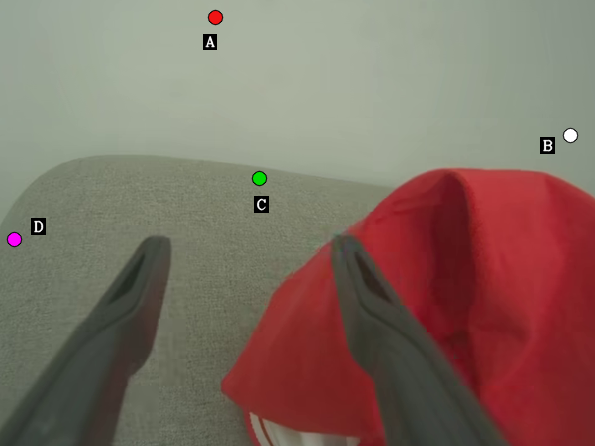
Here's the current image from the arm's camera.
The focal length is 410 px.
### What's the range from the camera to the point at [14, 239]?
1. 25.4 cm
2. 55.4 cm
1

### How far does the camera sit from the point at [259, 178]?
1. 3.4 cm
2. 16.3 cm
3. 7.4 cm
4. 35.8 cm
4

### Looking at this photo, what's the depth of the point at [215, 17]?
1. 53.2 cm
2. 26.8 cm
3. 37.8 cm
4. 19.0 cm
3

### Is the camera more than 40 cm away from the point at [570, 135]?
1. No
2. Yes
2

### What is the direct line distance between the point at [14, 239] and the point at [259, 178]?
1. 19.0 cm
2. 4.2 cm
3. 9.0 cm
1

